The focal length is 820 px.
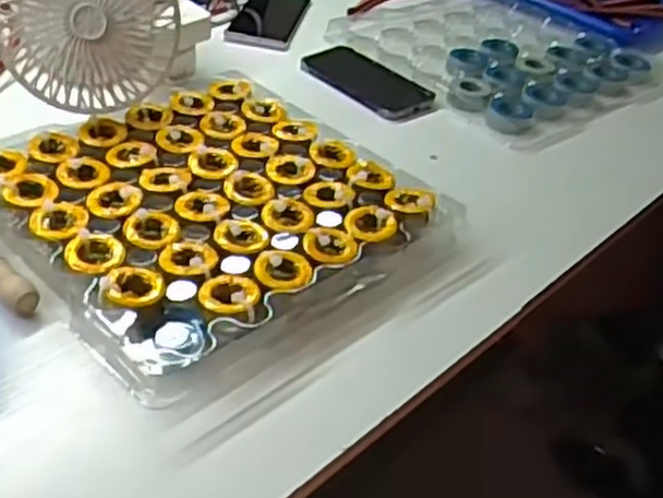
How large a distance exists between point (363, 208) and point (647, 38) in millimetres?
574

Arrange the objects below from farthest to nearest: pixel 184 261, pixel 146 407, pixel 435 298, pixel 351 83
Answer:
pixel 351 83, pixel 435 298, pixel 184 261, pixel 146 407

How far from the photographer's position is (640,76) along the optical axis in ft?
3.069

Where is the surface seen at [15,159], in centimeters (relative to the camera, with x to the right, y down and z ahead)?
(-24.5, -6.9, 63.0)

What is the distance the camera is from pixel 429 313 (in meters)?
0.597

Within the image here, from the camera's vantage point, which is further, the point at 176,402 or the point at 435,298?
the point at 435,298

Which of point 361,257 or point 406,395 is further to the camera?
point 361,257

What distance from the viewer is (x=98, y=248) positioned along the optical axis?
0.559 meters

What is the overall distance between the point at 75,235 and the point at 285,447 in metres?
0.210

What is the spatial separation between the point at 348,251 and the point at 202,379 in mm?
141

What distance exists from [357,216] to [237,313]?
0.463ft

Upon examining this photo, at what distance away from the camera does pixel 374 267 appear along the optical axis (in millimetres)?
601

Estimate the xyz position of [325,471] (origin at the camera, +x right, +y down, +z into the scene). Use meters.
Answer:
(-0.004, 0.130, 0.477)

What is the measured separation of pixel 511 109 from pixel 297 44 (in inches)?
10.32

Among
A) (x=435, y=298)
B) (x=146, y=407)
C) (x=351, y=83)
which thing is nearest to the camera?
(x=146, y=407)

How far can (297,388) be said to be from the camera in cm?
53.0

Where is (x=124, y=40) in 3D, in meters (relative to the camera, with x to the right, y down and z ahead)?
(-0.177, -0.178, 0.698)

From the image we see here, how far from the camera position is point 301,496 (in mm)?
463

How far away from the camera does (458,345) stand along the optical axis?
0.569 metres

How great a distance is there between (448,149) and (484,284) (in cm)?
20.5

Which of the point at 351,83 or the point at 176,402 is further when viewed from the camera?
the point at 351,83

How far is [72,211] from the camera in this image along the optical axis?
0.588m

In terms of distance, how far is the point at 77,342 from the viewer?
21.04 inches
